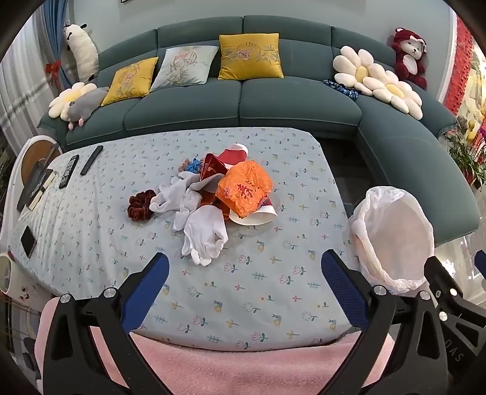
Question: To end up at the dark red scrunchie, should the orange wrapper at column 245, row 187 be nudged left or right?
Answer: Left.

Question: Is the orange wrapper less broad than 40 mm?
Answer: No.

